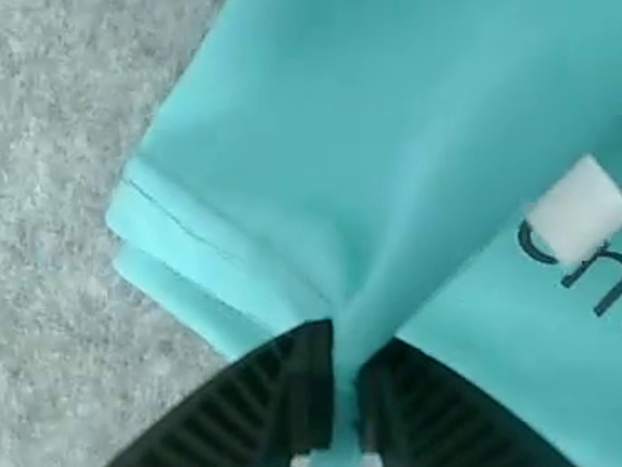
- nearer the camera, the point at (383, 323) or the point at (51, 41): point at (383, 323)
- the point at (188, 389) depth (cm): 21.2
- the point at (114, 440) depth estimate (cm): 22.4
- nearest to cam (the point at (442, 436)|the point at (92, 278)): point at (442, 436)
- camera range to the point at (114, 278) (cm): 21.4
